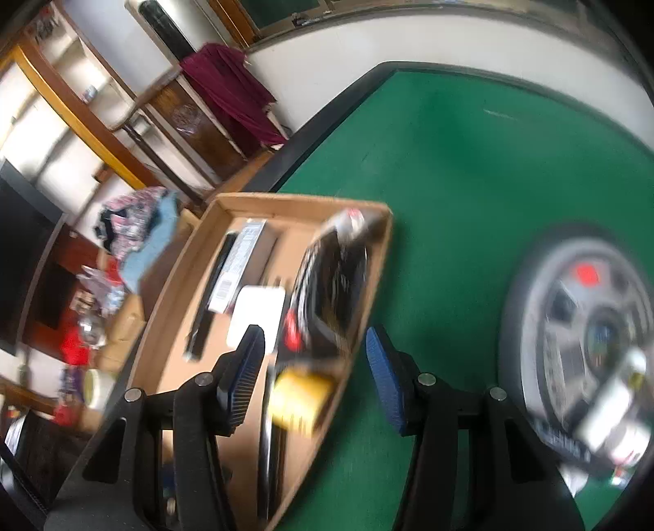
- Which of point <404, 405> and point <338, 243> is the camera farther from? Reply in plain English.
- The farther one is point <338, 243>.
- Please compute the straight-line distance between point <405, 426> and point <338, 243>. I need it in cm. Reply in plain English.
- The distance is about 11.5 cm.
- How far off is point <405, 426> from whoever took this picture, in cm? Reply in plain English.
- The depth is 6.7 cm.
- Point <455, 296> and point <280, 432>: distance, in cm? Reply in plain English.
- 16.2 cm or so.
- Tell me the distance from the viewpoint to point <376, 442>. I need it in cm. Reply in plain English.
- Looks like 14.0 cm.
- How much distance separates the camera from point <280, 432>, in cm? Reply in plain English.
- The depth is 15.6 cm.
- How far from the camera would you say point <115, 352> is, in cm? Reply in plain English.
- 115.7 cm, roughly.
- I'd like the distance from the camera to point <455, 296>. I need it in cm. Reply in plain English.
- 16.6 cm from the camera.
